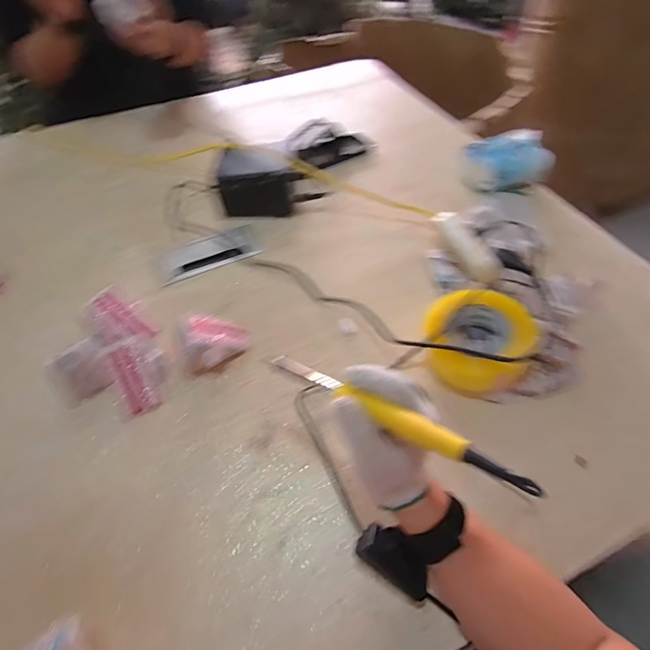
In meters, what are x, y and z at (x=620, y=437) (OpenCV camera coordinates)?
(0.356, 0.136, 0.485)

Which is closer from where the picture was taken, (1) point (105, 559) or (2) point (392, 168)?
(1) point (105, 559)

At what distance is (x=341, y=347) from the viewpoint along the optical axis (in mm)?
548

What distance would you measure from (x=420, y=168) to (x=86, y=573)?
2.713 feet

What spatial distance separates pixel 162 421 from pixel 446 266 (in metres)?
0.461

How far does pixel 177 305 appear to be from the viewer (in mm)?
601

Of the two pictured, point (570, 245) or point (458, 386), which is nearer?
point (458, 386)

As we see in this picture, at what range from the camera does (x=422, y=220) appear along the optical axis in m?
0.658

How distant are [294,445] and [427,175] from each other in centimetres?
60.8

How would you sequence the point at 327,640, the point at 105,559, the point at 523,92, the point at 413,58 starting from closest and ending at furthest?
1. the point at 327,640
2. the point at 105,559
3. the point at 523,92
4. the point at 413,58

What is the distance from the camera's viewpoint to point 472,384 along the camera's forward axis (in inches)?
19.64

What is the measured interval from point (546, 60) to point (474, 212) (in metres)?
1.558

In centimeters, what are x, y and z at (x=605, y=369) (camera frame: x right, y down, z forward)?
(36.6, 5.8, 52.3)

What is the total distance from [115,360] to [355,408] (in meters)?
0.331

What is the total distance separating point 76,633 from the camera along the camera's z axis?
316 millimetres

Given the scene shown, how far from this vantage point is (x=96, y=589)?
38.6 centimetres

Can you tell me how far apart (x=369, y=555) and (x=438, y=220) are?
0.491 m

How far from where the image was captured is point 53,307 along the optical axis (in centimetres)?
64.5

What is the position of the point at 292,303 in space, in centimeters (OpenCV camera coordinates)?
(-5.2, -3.5, 64.9)

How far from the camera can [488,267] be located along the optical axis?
0.565m

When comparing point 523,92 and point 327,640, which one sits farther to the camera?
point 523,92

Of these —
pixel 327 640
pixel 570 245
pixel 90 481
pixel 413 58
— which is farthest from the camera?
pixel 413 58

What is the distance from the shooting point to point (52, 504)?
17.20 inches
